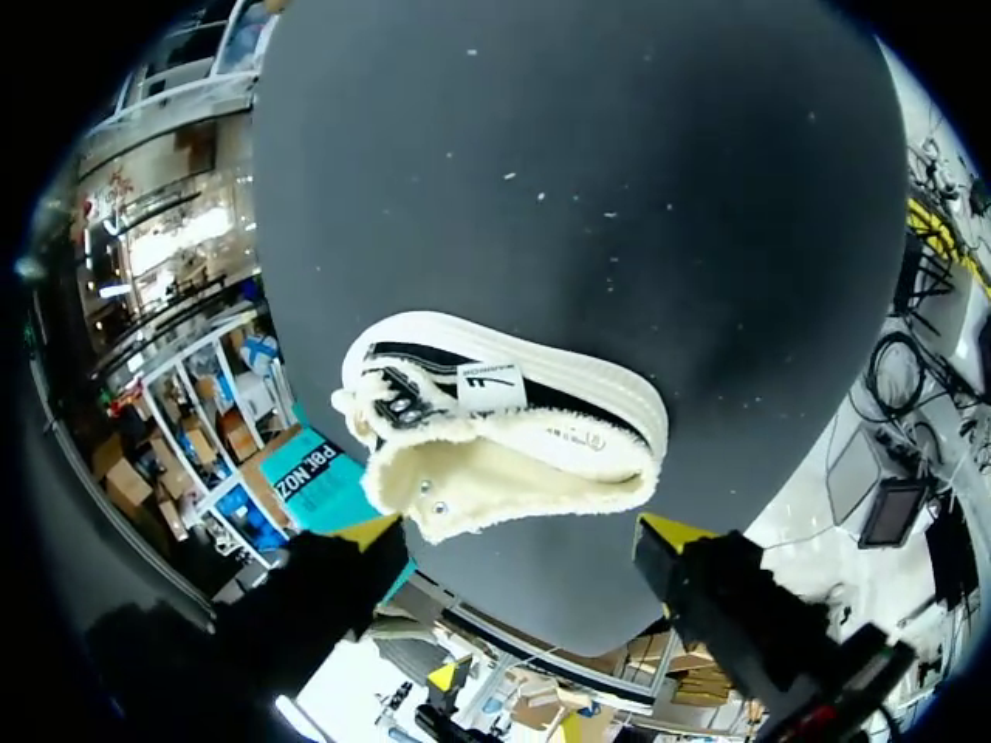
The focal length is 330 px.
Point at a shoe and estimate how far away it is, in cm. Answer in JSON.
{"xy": [486, 426], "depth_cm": 15.2}
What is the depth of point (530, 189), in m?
0.15
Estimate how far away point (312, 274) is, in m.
0.30
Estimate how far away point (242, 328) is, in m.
1.79
